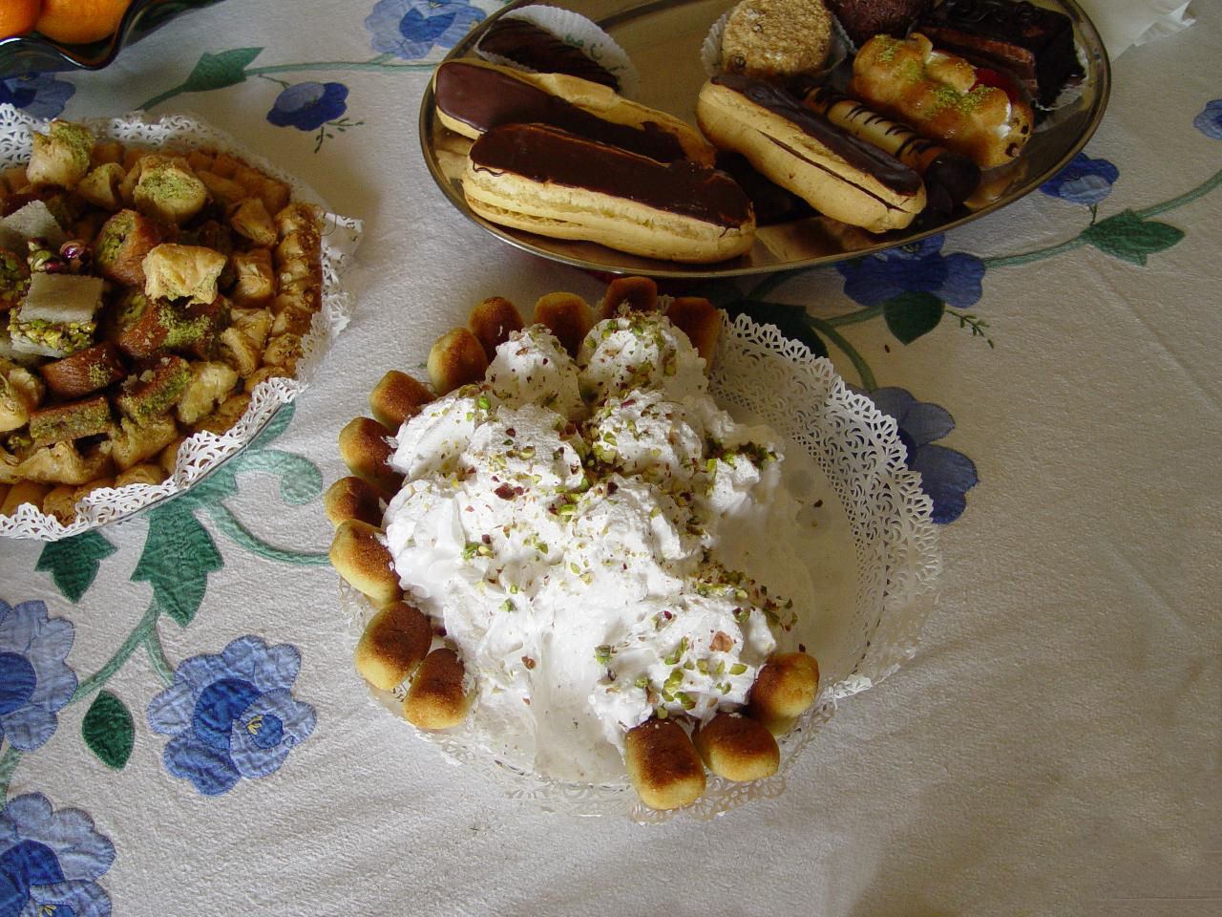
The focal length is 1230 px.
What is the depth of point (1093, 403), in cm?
68.0
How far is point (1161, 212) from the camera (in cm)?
75.6
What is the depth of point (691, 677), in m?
0.544
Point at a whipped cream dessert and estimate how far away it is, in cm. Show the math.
Location: (597, 541)
Edge pixels: (549, 331), (622, 772)
Span in pixels = sqrt((622 - 549)^2 + (772 - 331)^2) = 447 px
Real span ≈ 20.5 cm
Depth = focal length * real span / span in pixels = 1230 * 20.5 / 447 = 56.4 cm
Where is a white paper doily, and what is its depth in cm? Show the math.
Location: (877, 555)
Edge pixels: (545, 804), (897, 433)
Span in pixels = sqrt((897 - 545)^2 + (804 - 433)^2) = 511 px
Real span ≈ 25.3 cm
Depth = focal length * real span / span in pixels = 1230 * 25.3 / 511 = 60.9 cm
